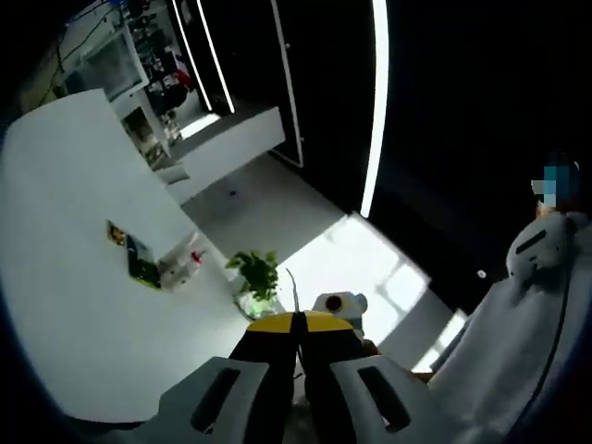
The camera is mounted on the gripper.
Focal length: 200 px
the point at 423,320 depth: 2.1 meters
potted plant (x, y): 254,276
